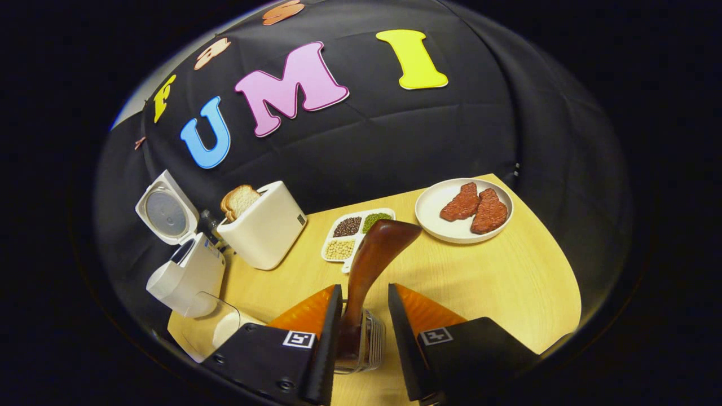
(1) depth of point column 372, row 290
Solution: Estimated at 24.1 cm.
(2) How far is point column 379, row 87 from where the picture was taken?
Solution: Approximately 40.8 cm.
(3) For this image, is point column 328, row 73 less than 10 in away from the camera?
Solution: no
